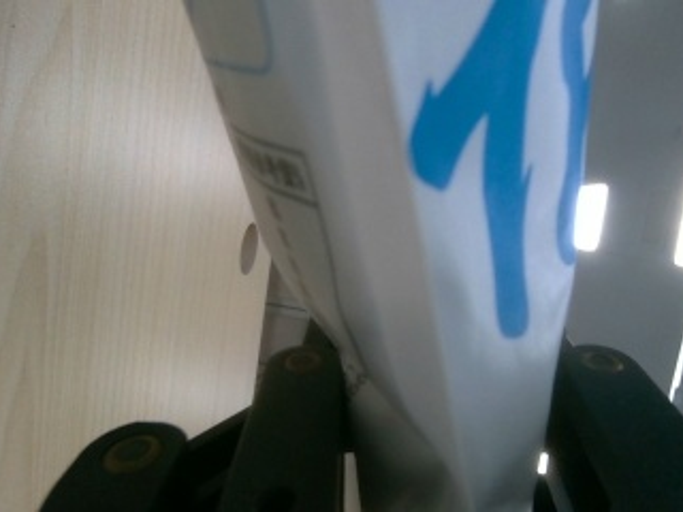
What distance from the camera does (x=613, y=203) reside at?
5.977 feet

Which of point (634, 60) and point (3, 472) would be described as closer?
point (3, 472)

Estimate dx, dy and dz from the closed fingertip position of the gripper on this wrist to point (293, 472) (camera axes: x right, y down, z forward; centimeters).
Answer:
(-2.4, 1.9, -5.6)

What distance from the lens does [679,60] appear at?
5.637 ft

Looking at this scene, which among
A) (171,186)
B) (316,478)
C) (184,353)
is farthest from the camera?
(184,353)

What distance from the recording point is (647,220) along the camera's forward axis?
180.5 centimetres

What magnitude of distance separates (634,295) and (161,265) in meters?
2.063

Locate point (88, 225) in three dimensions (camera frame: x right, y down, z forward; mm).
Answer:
(-110, -14, 212)

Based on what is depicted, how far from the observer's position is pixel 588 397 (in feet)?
0.205

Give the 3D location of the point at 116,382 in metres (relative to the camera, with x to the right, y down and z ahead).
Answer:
(-0.116, 0.066, 0.251)

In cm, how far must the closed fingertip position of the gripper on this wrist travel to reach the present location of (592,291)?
205.2

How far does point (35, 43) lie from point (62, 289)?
9.4 cm

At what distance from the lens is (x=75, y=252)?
0.677 feet

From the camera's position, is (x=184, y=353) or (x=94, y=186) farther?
(x=184, y=353)

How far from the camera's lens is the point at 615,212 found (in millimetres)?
1823

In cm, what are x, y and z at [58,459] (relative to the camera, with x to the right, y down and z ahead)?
(-12.4, 9.0, 21.5)

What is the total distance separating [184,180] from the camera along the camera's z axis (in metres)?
0.294

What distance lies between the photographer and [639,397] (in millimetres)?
62

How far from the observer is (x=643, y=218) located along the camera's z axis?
1.807m

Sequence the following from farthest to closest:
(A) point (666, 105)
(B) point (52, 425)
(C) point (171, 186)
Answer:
1. (A) point (666, 105)
2. (C) point (171, 186)
3. (B) point (52, 425)

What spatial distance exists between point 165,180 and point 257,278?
0.217 metres

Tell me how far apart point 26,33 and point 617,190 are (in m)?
2.073

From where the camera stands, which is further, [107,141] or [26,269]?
[107,141]

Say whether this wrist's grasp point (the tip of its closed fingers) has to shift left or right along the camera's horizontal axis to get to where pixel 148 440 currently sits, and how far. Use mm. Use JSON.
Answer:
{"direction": "left", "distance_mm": 44}

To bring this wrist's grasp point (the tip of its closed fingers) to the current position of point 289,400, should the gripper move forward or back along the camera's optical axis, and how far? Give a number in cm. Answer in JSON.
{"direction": "back", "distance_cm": 4.3}

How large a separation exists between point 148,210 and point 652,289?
210.8cm
